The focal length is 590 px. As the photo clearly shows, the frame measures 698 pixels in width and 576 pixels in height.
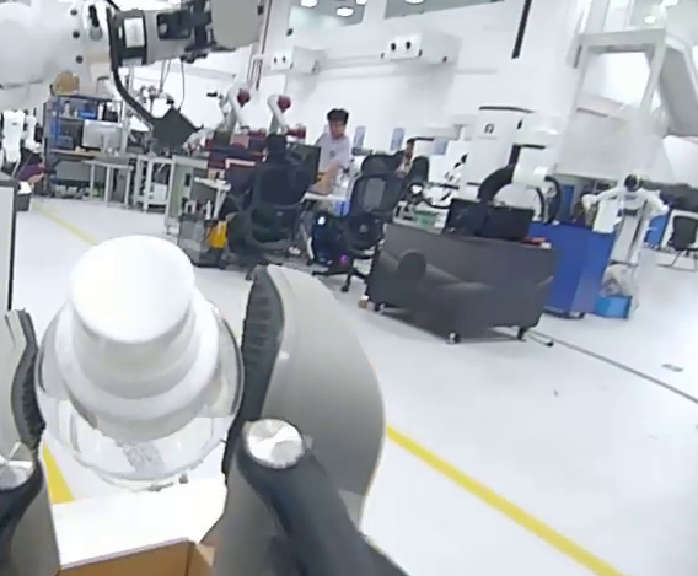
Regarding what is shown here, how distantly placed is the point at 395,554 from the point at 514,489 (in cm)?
61.1

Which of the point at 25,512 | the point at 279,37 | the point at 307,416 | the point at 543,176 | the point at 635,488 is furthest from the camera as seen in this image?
the point at 279,37

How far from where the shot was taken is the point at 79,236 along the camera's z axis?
4.306 metres

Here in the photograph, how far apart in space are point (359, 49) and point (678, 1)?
8.611 feet

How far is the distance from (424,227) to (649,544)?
2.037m

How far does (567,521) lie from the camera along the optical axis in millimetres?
1931

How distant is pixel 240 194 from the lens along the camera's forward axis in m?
4.123

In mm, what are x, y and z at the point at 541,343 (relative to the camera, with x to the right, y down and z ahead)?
(1019, 309, 3635)

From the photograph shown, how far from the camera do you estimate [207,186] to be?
4273mm

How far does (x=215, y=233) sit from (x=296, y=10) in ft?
11.412

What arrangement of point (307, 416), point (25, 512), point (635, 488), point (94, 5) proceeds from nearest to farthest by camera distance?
1. point (25, 512)
2. point (307, 416)
3. point (94, 5)
4. point (635, 488)

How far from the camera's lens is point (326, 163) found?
4.445 metres

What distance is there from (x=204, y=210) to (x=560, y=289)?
243.7cm

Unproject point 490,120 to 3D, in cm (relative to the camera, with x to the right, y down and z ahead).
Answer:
(70.4, -86.9, 340.1)

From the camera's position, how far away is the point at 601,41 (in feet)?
17.557

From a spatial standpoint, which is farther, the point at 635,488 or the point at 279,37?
the point at 279,37

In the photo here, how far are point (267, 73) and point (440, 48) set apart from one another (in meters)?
1.635

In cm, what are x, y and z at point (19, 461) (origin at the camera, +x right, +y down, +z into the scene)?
(-4.8, 2.6, 7.7)

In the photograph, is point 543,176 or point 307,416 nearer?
point 307,416

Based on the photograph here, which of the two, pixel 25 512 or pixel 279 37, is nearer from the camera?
pixel 25 512

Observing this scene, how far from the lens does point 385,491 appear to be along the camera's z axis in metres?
1.853

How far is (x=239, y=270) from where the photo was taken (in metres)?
4.278

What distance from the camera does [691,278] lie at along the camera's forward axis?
6.179 metres
